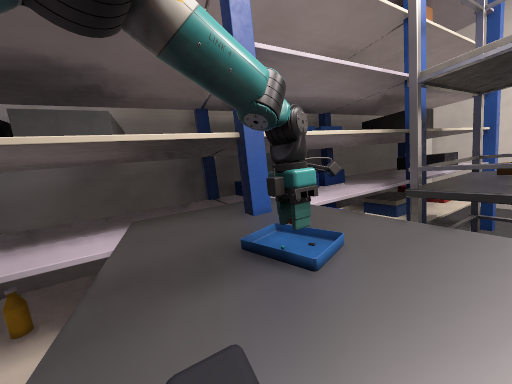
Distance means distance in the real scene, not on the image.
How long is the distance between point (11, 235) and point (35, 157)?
73.2 cm

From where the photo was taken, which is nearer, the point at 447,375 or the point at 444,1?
the point at 447,375

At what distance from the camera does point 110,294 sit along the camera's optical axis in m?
0.38

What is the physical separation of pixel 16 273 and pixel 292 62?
140.2 cm

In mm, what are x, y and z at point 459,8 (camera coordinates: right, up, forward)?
(2069, 1866, 1952)

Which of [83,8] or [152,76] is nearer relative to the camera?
[83,8]

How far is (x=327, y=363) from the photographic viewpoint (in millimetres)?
204

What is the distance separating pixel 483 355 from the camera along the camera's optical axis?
19.5 cm

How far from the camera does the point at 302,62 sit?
105.3 centimetres

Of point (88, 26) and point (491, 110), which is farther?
point (491, 110)

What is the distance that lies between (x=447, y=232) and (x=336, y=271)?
0.35 meters

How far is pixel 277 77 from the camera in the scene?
0.978ft

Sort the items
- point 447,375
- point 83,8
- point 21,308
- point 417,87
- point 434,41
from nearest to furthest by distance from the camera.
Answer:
point 83,8 < point 447,375 < point 21,308 < point 417,87 < point 434,41

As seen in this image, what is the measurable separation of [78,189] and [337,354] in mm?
1865

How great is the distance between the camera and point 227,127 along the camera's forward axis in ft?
6.21

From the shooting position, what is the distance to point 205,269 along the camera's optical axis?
1.422 feet

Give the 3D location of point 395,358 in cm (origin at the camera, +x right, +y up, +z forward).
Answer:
(14.6, -17.5, 20.1)

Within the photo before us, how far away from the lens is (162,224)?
90.5cm

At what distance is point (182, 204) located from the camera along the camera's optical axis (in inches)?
63.04

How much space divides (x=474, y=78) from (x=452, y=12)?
159.0 cm

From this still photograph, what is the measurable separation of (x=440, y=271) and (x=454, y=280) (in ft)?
0.09

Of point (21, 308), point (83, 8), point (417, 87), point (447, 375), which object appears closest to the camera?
point (83, 8)

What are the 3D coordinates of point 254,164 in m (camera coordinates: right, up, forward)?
(-0.007, 0.123, 0.856)
